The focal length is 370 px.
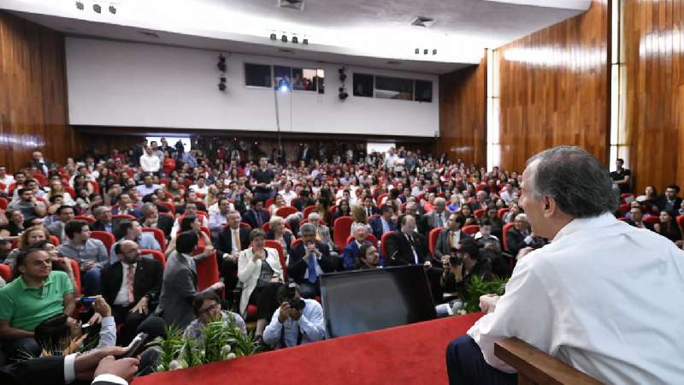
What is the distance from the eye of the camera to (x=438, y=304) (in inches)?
119

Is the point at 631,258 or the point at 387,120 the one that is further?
the point at 387,120

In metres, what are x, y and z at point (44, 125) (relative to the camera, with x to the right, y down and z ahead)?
(-5.91, -1.34, 7.38)

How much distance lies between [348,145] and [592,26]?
636 cm

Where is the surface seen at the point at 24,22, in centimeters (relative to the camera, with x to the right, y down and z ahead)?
(-592, -317, 691)

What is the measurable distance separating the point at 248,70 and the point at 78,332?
8630 millimetres

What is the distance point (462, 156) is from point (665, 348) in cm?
1040

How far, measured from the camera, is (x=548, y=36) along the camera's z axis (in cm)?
791

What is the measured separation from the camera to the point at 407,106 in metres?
11.2

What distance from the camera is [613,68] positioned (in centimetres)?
677

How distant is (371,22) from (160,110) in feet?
17.5

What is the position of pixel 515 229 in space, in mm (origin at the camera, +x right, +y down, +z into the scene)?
(1849, 395, 3939)

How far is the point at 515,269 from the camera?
2.45ft

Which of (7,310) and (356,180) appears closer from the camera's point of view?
(7,310)

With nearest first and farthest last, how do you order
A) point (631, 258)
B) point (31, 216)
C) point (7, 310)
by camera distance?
point (631, 258) < point (7, 310) < point (31, 216)

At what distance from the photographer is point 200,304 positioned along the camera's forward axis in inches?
78.1

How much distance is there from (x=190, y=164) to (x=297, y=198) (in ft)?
13.3

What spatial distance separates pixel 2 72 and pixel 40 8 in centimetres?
132

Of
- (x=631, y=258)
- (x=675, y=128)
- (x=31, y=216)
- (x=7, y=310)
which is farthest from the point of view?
(x=675, y=128)

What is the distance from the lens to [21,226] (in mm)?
3469

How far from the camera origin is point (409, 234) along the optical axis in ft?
12.3

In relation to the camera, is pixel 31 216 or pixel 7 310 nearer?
pixel 7 310

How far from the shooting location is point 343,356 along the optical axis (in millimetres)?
1230
